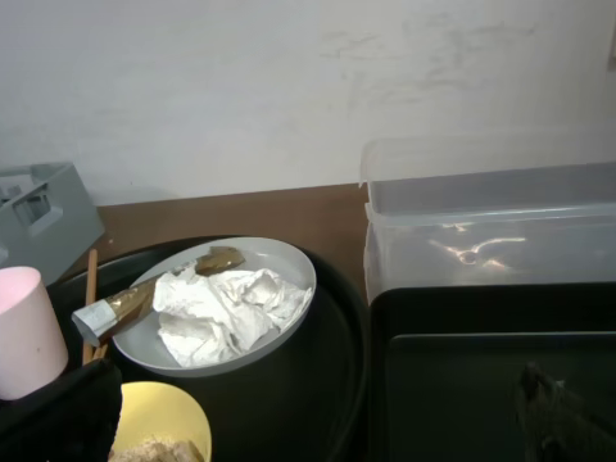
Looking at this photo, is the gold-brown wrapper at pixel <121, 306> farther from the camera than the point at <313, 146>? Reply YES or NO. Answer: NO
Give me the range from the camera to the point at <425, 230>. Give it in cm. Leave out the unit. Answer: 28.9
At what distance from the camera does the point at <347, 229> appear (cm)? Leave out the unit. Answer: 50.2
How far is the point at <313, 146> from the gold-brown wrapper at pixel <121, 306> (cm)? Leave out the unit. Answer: 35.4
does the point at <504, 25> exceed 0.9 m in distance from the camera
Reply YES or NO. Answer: NO
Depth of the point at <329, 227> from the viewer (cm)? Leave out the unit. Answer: 51.1
